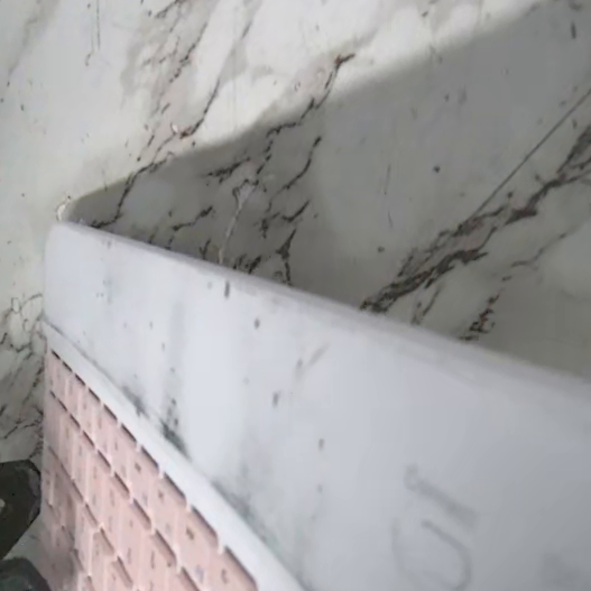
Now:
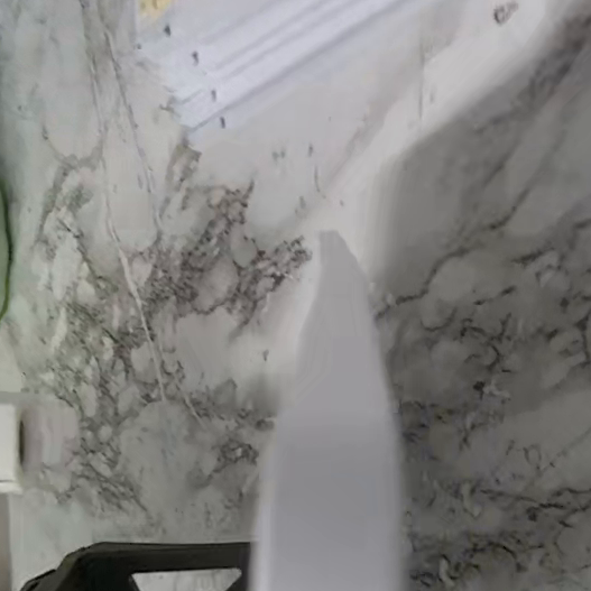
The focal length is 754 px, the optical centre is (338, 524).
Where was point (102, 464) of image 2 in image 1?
out of view
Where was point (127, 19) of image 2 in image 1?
out of view
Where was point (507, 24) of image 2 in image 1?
out of view
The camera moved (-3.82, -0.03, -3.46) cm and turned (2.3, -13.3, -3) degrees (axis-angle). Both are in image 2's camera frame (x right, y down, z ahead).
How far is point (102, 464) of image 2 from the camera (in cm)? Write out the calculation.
Match in image 1: out of view, so can't triangulate
Depth by eye: about 50.9 cm
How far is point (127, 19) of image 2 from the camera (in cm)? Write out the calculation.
Match in image 1: out of view, so can't triangulate
Depth by eye: about 43.4 cm
